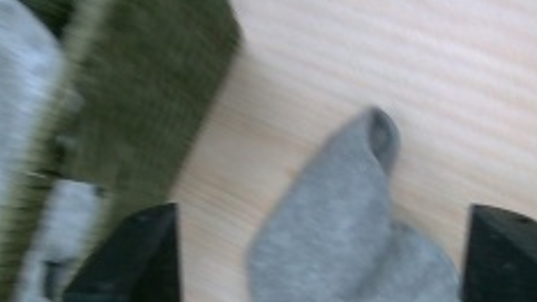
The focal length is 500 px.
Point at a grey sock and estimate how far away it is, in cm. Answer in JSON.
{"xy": [351, 277], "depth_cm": 21.4}
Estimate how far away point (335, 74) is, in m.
0.236
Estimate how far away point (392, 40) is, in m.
0.234
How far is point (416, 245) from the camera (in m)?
0.224
